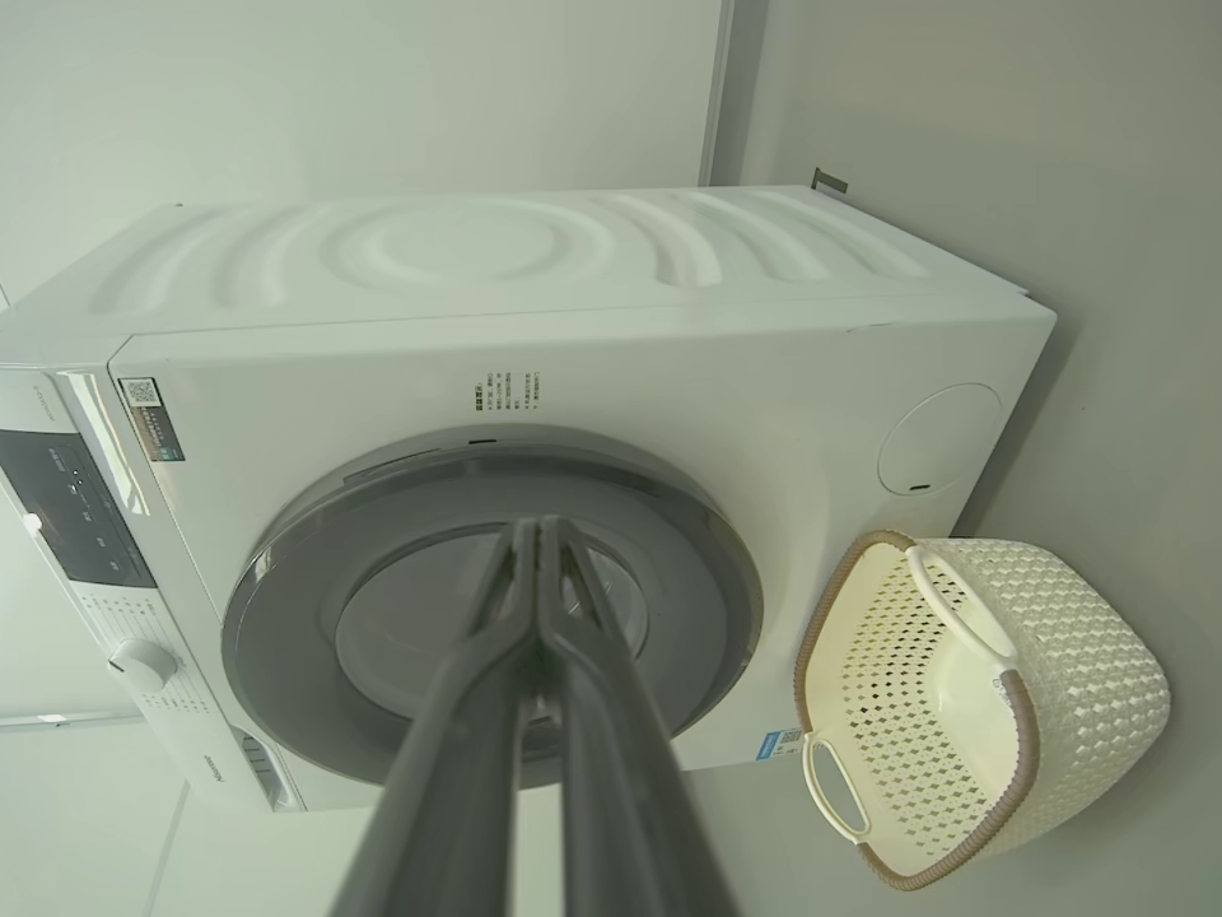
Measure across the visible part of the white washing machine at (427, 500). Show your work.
Physical size ≈ 75.3 cm
Edges: (23, 517), (975, 478)
Size in pixels = sqrt((975 - 23)^2 + (517 - 478)^2) = 953 px
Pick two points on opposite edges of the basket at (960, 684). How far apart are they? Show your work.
Physical size ≈ 30.8 cm
Edges: (822, 812), (1079, 576)
Size in pixels = sqrt((1079 - 822)^2 + (812 - 576)^2) = 349 px
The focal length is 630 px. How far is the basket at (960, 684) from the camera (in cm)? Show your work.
Depth = focal length * physical size / size in pixels = 630 * 30.8 / 349 = 55.6 cm
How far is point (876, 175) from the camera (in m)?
0.72
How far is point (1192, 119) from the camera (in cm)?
38.7
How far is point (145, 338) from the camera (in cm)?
41.3
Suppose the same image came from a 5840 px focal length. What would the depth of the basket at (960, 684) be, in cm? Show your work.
Depth = focal length * physical size / size in pixels = 5840 * 30.8 / 349 = 515.4 cm
